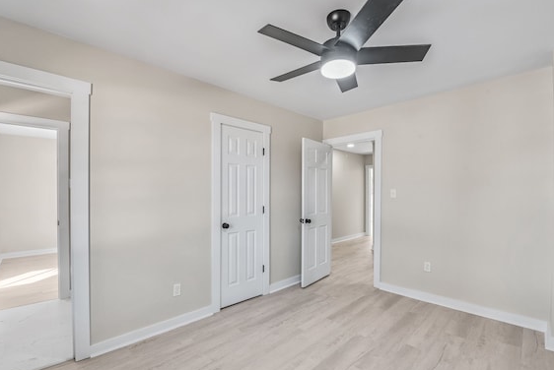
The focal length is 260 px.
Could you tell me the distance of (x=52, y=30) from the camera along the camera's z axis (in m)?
1.97

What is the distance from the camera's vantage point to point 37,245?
553 centimetres

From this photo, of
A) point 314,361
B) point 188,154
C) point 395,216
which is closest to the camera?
point 314,361

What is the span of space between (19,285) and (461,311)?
5750 mm

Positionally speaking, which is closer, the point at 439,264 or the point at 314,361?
the point at 314,361

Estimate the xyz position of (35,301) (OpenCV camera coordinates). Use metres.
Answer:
(-2.93, 1.43, 3.18)

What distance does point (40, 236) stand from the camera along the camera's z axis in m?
5.58

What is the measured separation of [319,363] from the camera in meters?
1.99

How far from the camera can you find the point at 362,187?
7.65m

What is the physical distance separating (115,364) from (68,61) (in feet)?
7.80

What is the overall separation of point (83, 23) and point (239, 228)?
2272 mm

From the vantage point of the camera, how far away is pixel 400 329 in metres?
2.50

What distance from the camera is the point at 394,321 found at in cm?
266

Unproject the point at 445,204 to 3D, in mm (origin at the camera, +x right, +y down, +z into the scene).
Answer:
(1982, 230, 3065)

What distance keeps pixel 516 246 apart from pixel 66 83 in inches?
170

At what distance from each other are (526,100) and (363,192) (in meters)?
5.19

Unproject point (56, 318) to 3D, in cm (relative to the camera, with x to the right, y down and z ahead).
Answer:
(-234, 142, 277)

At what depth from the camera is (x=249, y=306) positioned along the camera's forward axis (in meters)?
3.02

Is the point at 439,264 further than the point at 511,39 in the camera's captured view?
Yes

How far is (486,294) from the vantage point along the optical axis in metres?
2.76

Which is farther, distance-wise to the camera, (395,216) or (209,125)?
(395,216)

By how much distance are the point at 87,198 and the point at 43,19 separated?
1276 mm

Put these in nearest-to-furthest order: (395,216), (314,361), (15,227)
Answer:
(314,361)
(395,216)
(15,227)
